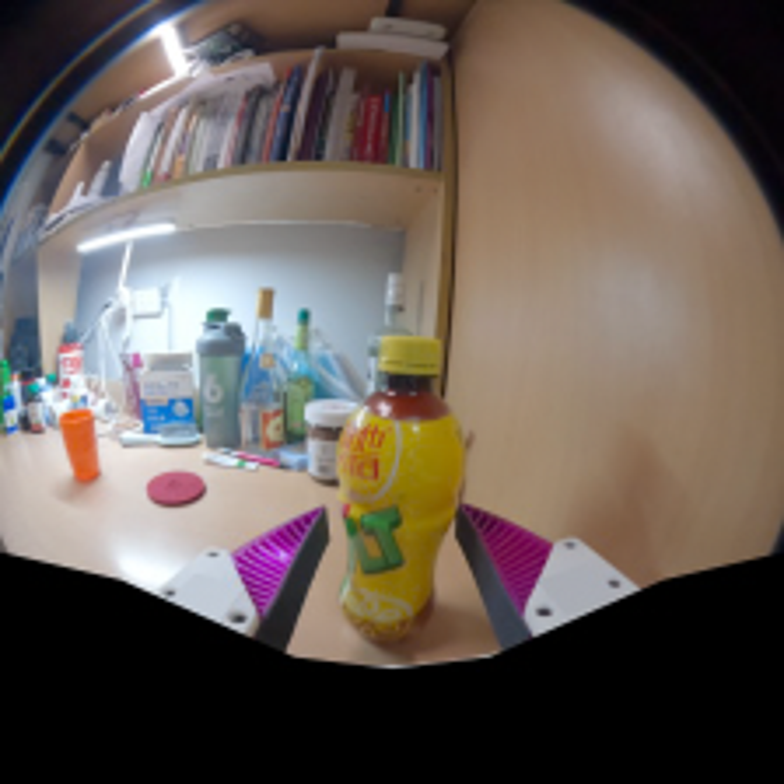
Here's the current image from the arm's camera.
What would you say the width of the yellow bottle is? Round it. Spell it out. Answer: Six centimetres
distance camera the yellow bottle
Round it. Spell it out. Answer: Thirteen centimetres
